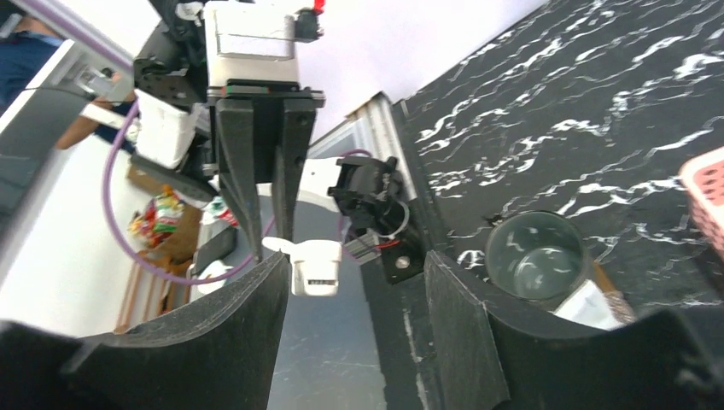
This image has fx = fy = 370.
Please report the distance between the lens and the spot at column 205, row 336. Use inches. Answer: Somewhere near 2.6 inches.
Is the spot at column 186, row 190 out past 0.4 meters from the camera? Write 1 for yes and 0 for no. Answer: 1
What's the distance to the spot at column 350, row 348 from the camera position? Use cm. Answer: 53.9 centimeters.
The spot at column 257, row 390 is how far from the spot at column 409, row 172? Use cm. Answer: 56.1 centimeters
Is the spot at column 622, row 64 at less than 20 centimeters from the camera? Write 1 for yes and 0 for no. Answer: 0
